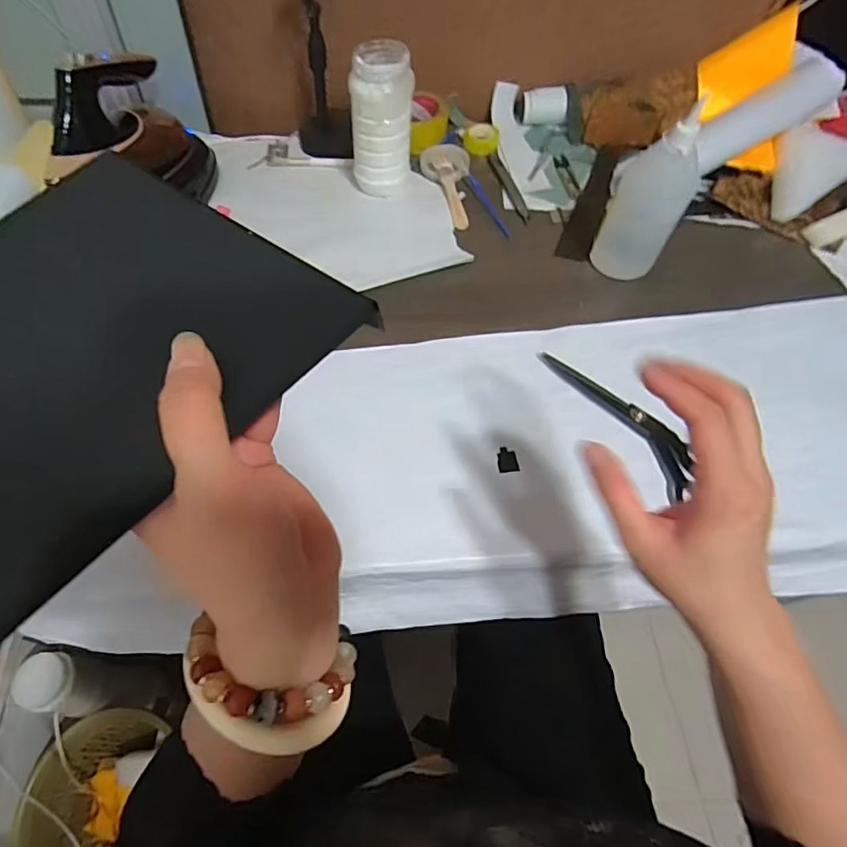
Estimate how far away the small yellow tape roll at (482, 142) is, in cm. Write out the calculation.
Endpoints: (461, 138), (499, 138)
Physical span ≈ 5.7 cm
Span in pixels = 499 − 461 = 38 px
Focal length ≈ 510 px
Depth = focal length × physical span ÷ span in pixels = 510 × 5.7 ÷ 38 = 76.5 cm
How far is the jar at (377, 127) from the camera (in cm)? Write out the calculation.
Endpoints: (380, 39), (380, 197)
Physical span ≈ 20.9 cm
Span in pixels = 197 − 39 = 158 px
Depth = focal length × physical span ÷ span in pixels = 510 × 20.9 ÷ 158 = 67.5 cm
